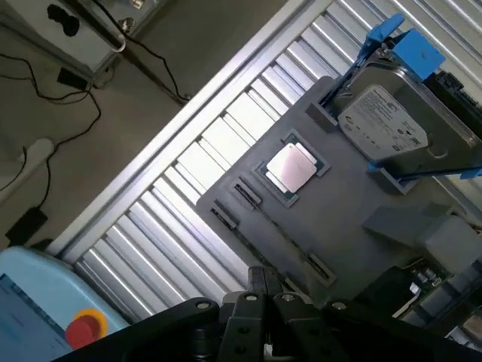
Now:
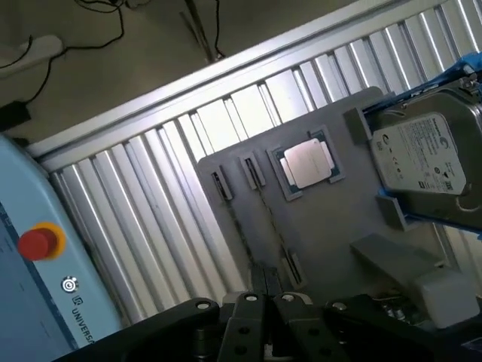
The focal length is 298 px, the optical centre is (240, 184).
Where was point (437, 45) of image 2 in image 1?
[365, 18]
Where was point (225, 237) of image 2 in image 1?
[246, 262]
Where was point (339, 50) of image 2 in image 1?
[280, 58]
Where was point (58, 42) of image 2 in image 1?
[48, 143]
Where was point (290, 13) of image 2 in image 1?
[239, 34]
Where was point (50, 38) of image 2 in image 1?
[41, 142]
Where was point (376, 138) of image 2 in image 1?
[342, 121]
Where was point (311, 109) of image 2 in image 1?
[276, 118]
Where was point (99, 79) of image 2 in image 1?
[94, 160]
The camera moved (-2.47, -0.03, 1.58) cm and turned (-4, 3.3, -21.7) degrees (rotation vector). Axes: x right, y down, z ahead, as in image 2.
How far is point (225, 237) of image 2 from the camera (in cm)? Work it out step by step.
Match in image 1: (246, 262)
Lens distortion: small
With the camera's turn undone = (246, 262) rotated by (4, -3.3, 21.7) degrees = (204, 234)
Disparity in x = 204 - 225 = -21 px
Pixels from centre = 204 - 240 = -36 px
Depth = (focal length × move right - pixels from centre × move ahead) / disparity = (298 × (-2.47) - (-36) × 1.58) / (-21) = (-736.06 - (-56.88)) / (-21) = -679.18 / (-21) = 32.3 cm
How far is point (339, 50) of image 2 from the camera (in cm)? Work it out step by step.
Match in image 1: (280, 58)
Lens distortion: small
With the camera's turn undone = (280, 58) rotated by (4, -3.3, 21.7) degrees = (312, 56)
Disparity in x = 312 - 339 = -27 px
Pixels from centre = 312 - 240 = 72 px
Depth = (focal length × move right - pixels from centre × move ahead) / disparity = (298 × (-2.47) - 72 × 1.58) / (-27) = (-736.06 - 113.76) / (-27) = -849.82 / (-27) = 31.5 cm
